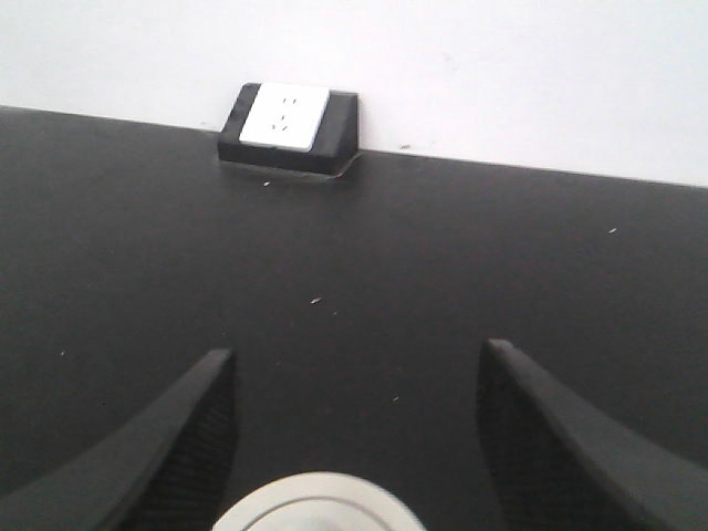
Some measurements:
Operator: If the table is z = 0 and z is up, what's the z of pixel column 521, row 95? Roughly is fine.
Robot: 3 in.
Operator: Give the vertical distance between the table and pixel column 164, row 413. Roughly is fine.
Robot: 8 in.
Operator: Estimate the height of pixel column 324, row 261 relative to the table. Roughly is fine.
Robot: 0 in.
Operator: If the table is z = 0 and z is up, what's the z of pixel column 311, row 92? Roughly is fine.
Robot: 3 in.
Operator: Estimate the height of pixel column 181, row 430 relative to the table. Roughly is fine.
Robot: 8 in.
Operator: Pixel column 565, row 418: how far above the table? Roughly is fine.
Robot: 8 in.
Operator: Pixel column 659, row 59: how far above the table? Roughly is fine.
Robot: 5 in.
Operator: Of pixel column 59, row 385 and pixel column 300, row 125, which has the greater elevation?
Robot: Pixel column 300, row 125.
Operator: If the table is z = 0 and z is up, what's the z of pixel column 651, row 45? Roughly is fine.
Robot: 5 in.
